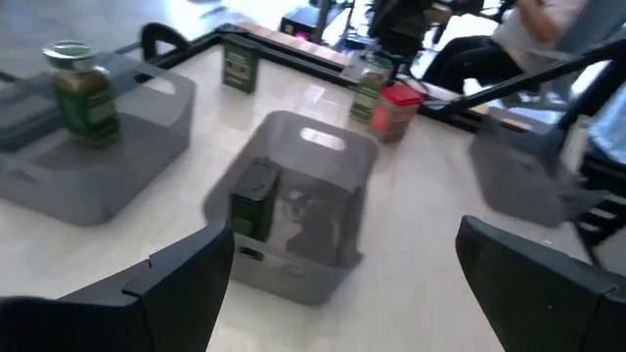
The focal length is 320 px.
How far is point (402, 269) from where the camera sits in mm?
360

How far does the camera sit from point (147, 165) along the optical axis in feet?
1.125

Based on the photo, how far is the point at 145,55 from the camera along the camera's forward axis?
60.8 cm

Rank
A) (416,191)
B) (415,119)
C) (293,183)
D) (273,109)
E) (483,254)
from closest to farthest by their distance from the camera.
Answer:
(483,254)
(293,183)
(416,191)
(273,109)
(415,119)

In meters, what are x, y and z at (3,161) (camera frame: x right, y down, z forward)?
(-0.253, -0.014, 0.254)

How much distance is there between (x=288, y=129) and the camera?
39.6 cm

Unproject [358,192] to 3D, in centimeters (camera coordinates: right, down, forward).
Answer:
(5.4, 1.6, 39.9)

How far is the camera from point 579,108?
56.4 centimetres

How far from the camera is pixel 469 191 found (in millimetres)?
501

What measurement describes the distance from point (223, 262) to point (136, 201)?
301 mm

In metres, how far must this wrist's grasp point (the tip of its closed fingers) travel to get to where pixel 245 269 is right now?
0.195

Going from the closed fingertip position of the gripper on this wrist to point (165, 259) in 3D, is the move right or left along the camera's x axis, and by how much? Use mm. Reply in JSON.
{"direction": "left", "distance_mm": 45}

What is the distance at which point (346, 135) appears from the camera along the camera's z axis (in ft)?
1.282

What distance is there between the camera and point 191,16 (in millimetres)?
2924

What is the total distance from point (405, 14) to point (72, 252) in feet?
1.421

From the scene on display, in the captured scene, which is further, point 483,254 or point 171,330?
point 483,254

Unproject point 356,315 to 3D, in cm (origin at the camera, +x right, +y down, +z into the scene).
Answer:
(4.0, 13.2, 30.7)

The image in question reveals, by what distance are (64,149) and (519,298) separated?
17.97 inches

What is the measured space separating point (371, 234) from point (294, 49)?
20.44 inches

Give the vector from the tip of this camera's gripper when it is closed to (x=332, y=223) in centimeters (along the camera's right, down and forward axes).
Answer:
(1.0, 3.5, 27.5)

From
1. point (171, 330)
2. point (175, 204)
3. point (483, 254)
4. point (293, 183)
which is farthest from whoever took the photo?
point (293, 183)

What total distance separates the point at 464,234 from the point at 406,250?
295 millimetres

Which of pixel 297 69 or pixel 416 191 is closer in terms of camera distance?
pixel 416 191

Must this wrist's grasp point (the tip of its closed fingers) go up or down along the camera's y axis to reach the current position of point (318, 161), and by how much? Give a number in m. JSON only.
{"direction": "up", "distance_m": 0.042}

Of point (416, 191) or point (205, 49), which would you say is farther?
point (205, 49)

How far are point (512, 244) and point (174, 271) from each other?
0.082 m

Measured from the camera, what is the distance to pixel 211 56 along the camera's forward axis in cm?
63.8
